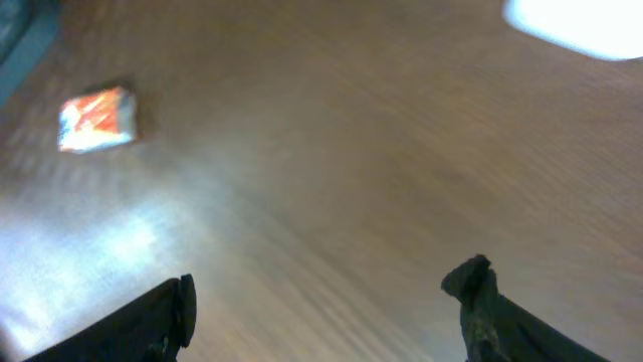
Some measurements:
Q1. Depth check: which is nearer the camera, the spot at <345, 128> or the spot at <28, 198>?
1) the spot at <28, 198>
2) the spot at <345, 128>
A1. 2

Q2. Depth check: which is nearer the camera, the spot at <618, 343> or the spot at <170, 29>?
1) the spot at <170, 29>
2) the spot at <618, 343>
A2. 2

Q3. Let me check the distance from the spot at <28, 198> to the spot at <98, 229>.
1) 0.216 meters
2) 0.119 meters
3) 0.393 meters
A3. 2

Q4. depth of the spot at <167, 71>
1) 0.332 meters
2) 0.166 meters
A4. 1

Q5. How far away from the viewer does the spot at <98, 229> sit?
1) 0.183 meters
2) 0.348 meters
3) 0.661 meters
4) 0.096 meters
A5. 2

